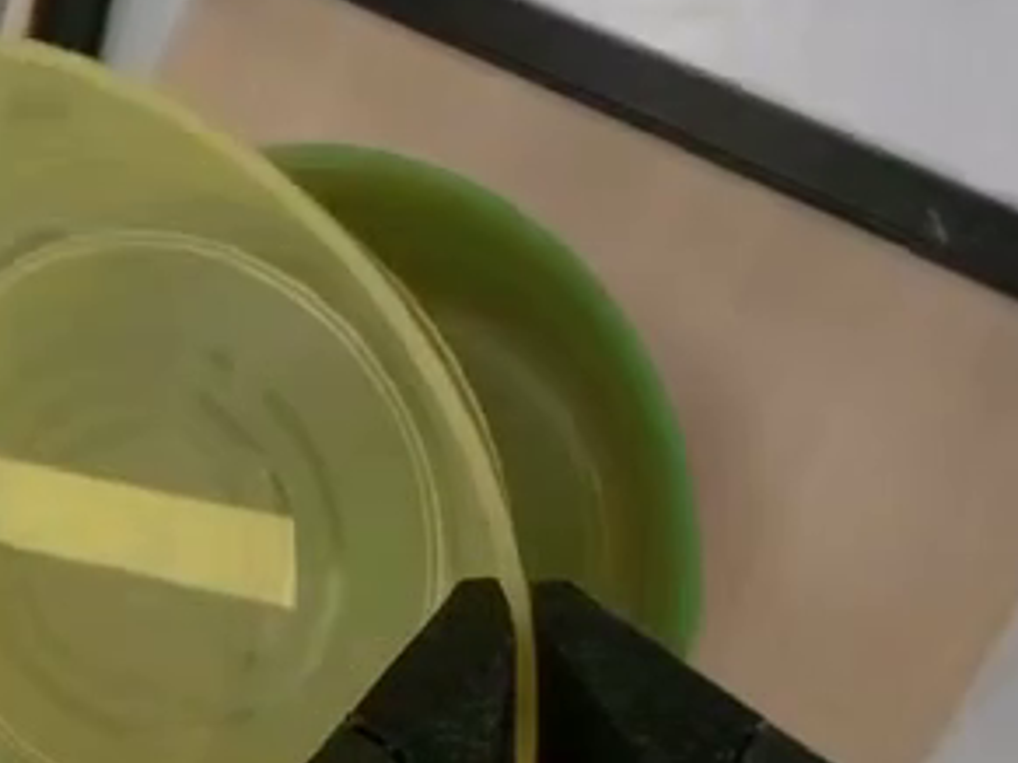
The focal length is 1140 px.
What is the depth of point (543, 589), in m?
0.105
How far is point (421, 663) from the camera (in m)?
0.086
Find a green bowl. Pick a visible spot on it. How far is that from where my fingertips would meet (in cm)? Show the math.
Where the fingertips would meet: at (521, 637), depth ≈ 11.0 cm
Green bowl: at (533, 327), depth ≈ 19.1 cm
Ahead = object depth - fingertip depth = 19.1 - 11.0 = 8.1 cm
Right of the fingertips ≈ 1.0 cm
Down from the fingertips ≈ -3.8 cm
Distance = sqrt(ahead^2 + right^2 + down^2) = sqrt(8.1^2 + 1.0^2 + (-3.8)^2) = 9.0 cm
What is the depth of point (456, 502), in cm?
13.9
